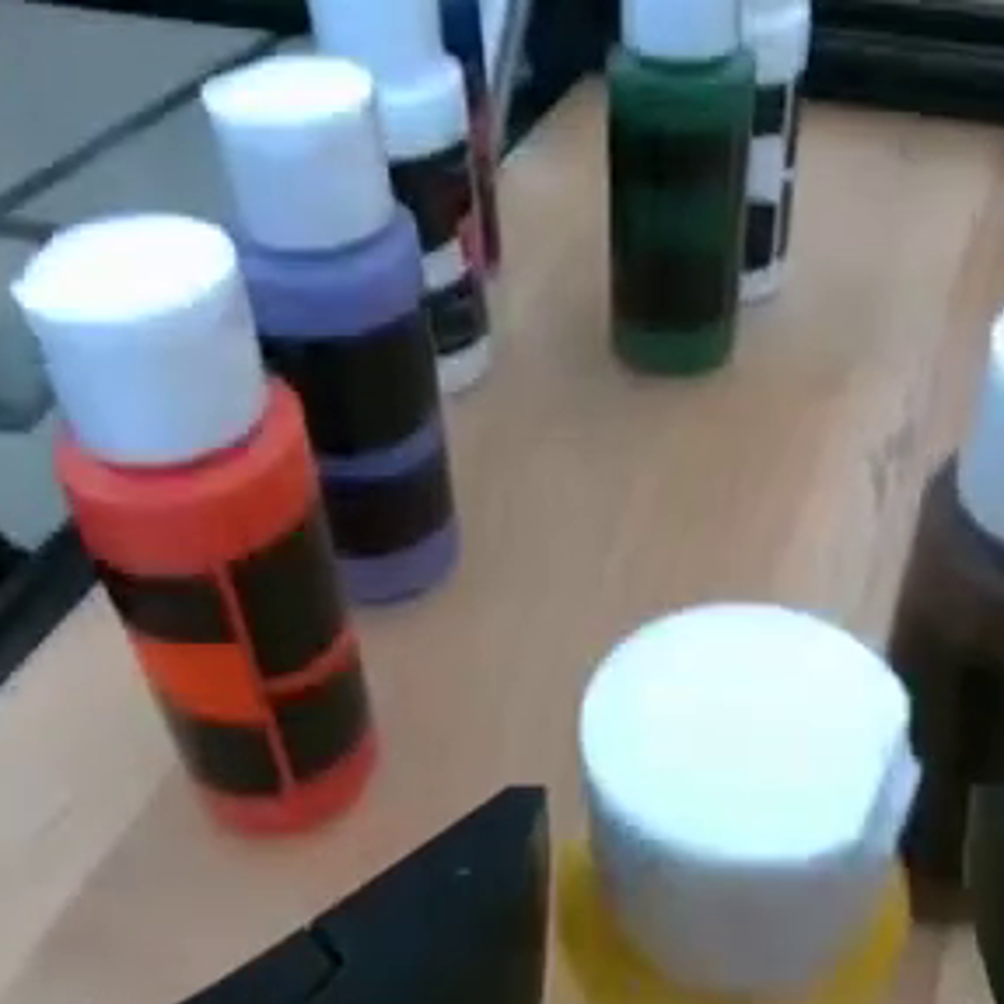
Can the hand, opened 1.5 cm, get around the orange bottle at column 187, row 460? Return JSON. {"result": false}
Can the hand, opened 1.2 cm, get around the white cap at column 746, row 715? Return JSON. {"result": false}
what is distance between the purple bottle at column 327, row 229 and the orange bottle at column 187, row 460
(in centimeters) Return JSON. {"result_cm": 5.6}
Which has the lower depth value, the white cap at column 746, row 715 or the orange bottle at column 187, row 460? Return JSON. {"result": "white cap"}
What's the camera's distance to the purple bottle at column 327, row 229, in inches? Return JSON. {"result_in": 7.1}
